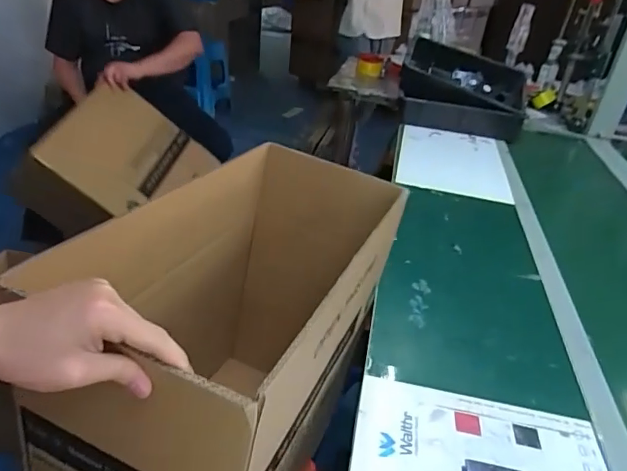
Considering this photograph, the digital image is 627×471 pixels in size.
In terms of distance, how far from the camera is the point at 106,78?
1593 millimetres

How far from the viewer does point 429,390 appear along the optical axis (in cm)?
65.0

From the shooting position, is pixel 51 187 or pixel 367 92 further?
pixel 367 92

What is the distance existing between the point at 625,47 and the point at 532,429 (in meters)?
1.48

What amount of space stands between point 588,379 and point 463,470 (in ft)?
0.86

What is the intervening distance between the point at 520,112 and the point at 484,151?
7.94 inches

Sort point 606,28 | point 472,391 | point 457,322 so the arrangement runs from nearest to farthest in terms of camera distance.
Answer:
point 472,391 → point 457,322 → point 606,28

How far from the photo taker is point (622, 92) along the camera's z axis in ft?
5.31

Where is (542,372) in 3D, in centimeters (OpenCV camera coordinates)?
(32.5, 19.5, 69.0)

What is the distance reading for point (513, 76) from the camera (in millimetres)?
1550

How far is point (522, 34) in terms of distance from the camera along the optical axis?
1.95 meters

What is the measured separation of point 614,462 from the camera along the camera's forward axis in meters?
0.59

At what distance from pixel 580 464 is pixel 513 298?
30.7 cm

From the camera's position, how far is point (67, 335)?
12.64 inches

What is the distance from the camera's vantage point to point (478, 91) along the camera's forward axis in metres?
1.50

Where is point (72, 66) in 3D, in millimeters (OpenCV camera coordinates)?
(-963, -672, 1941)

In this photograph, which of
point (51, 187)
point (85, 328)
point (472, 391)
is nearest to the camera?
point (85, 328)

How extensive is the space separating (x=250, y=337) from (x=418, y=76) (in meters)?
1.15

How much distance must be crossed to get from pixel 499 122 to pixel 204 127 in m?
1.03

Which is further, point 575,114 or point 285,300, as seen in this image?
point 575,114

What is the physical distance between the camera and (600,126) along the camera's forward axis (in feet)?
5.53

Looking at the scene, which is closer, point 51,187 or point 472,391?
point 472,391

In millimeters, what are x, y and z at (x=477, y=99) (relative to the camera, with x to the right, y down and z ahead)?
(507, -419, 1501)
